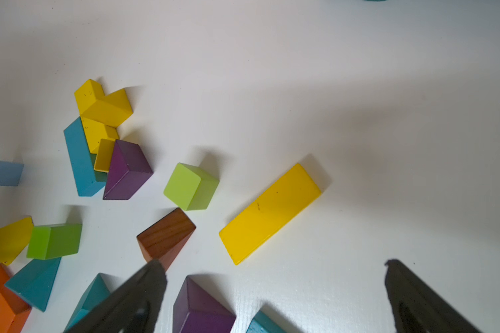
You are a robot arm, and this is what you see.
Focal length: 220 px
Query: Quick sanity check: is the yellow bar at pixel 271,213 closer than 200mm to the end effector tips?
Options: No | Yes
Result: Yes
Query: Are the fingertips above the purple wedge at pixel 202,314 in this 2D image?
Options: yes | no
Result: yes
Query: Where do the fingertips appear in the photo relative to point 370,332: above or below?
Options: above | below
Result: above
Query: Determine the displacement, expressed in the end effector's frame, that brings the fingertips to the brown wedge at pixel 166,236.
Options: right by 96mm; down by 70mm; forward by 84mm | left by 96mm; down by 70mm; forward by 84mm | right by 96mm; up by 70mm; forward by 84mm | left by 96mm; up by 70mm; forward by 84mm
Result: left by 96mm; down by 70mm; forward by 84mm
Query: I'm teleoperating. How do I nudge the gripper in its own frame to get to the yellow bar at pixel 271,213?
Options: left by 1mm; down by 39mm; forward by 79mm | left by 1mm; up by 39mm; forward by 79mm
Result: left by 1mm; down by 39mm; forward by 79mm
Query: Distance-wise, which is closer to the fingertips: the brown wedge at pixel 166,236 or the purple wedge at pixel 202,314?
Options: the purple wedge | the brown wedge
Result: the purple wedge
